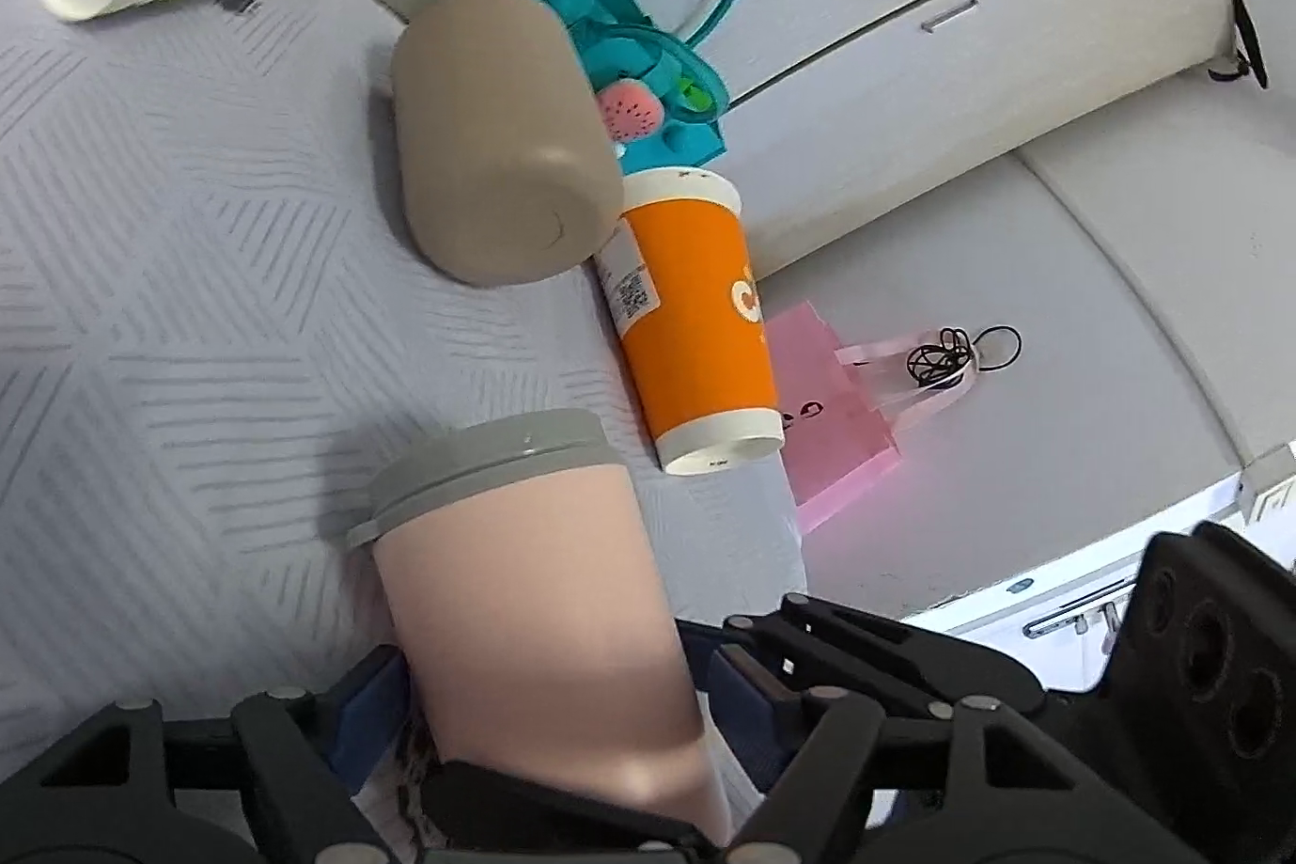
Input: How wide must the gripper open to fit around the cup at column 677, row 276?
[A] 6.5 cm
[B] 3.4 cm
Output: [A] 6.5 cm
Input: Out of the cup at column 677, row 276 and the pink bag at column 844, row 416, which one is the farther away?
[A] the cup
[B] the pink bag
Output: [B] the pink bag
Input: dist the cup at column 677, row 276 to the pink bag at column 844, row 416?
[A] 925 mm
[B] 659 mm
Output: [B] 659 mm
